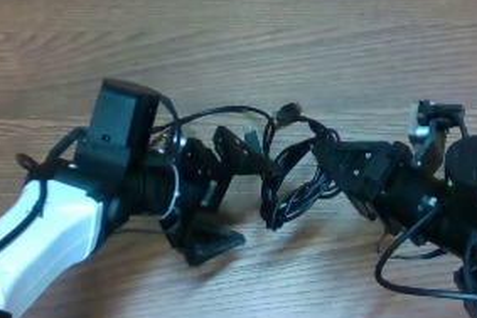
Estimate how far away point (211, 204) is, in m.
0.761
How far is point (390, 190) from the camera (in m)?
0.718
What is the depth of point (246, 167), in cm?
75.9
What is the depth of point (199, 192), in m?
0.751
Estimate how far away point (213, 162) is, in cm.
75.3
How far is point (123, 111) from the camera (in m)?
0.688
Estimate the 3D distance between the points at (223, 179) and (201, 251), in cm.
9.4
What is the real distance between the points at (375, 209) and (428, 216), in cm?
4.9
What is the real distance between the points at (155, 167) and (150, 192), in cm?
2.7
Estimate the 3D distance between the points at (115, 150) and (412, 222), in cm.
27.9
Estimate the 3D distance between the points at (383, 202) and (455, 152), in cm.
10.8
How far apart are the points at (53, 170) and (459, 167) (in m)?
0.333
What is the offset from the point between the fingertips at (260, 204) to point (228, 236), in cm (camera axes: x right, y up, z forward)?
-3.5, -3.6, 1.1
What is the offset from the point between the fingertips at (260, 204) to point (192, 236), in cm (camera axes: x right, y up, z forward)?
-7.2, -3.2, -1.6
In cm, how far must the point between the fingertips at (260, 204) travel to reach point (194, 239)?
8.1
